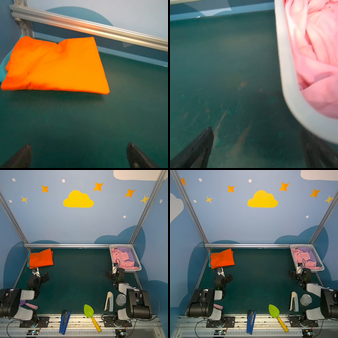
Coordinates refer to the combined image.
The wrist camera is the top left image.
<question>i need the depth for the teal t-shirt at (3, 70)</question>
<answer>20.6 cm</answer>
<question>Estimate how far from the lens the folded bright orange t-shirt at (56, 66) is.</question>
<answer>20.0 cm</answer>
<question>What's your best estimate of how long the folded bright orange t-shirt at (56, 66) is?</question>
<answer>20.6 cm</answer>
